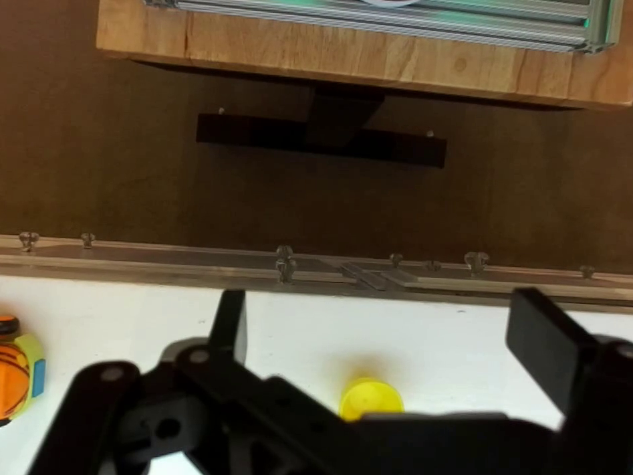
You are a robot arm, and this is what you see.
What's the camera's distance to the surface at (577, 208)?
141.8 cm.
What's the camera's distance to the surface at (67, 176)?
131.3 cm.
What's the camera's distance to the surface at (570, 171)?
141.2 cm.
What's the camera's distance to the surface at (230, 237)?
134.6 cm.
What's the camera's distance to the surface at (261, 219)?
134.8 cm.
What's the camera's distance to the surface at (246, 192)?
134.2 cm.
